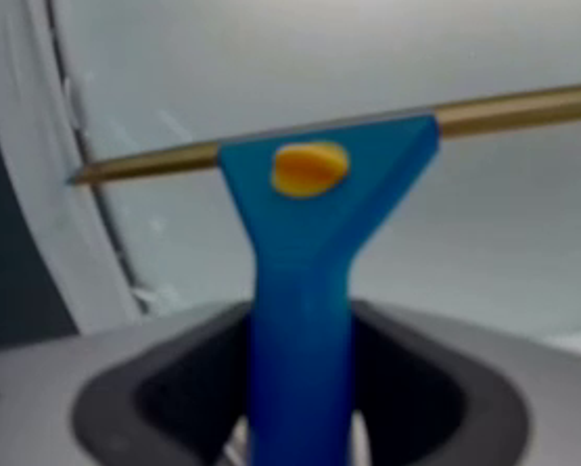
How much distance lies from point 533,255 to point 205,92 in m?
0.188

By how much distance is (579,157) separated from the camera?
0.108 meters

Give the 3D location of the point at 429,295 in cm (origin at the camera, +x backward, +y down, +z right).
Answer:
(-17.1, 3.7, 7.6)

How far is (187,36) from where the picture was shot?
0.131m

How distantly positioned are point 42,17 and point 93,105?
0.234 feet

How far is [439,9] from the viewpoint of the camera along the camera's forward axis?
0.095 m

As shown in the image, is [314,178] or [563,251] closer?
[314,178]

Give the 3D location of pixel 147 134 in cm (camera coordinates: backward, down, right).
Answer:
(-17.0, -5.5, -8.5)

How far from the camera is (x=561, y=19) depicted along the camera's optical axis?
0.081 meters

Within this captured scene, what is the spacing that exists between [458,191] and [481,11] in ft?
0.260

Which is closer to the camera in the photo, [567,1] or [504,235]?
[567,1]

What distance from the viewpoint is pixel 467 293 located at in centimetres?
16.3

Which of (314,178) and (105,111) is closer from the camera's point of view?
(314,178)

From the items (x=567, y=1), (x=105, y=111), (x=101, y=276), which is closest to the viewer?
(x=567, y=1)

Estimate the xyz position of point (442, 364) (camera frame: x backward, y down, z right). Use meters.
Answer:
(-0.072, 0.033, 0.035)

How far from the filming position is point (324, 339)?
0.098 meters

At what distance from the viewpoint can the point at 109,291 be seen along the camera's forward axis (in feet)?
0.757

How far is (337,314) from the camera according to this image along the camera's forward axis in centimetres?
10.0

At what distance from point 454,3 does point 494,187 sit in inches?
3.26

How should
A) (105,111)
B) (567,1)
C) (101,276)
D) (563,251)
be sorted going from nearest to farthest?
(567,1)
(563,251)
(105,111)
(101,276)

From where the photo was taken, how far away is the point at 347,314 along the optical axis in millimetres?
101

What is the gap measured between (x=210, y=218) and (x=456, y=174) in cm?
13.7

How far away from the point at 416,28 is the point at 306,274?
0.340 ft
